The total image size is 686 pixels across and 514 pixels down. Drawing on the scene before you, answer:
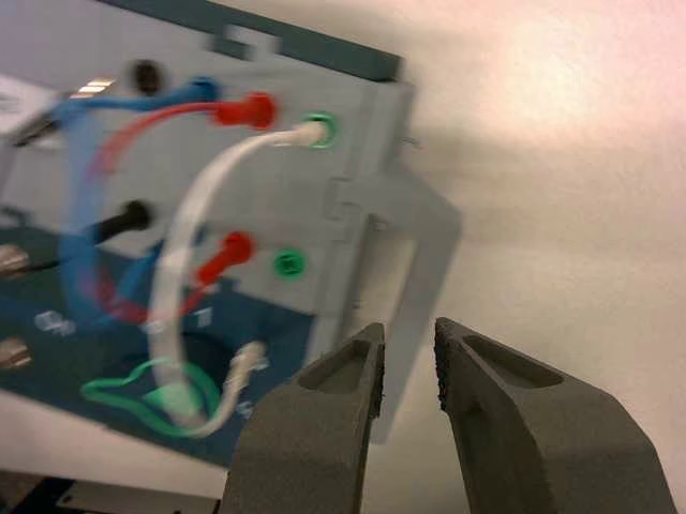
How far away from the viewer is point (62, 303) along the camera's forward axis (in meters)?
0.23

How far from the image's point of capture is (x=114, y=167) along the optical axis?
0.20 metres

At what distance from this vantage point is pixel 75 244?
0.22m

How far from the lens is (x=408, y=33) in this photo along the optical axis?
9.17 inches

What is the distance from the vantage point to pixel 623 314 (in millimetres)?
257

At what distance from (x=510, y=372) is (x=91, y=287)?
8.00 inches

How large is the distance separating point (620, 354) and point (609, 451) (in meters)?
0.24

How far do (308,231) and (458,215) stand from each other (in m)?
0.06

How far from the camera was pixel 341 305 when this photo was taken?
0.20m

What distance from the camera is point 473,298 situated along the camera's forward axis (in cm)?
27.6

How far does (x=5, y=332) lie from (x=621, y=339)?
1.129 ft

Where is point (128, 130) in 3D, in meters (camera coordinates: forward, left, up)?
(0.192, 0.087, 0.052)

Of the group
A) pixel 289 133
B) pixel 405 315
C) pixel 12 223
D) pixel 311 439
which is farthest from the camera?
pixel 12 223

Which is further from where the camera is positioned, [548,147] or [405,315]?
[548,147]

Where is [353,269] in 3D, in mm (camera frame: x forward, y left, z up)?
(192, -5, -5)

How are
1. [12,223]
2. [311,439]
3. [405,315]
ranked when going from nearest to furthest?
[311,439] < [405,315] < [12,223]

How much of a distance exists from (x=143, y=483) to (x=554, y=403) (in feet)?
1.41

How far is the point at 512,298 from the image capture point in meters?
0.27

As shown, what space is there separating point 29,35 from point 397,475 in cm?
33.9

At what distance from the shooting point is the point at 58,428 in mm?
407

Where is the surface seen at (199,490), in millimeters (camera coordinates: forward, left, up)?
(397, 121, -201)

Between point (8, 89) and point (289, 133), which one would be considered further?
point (8, 89)
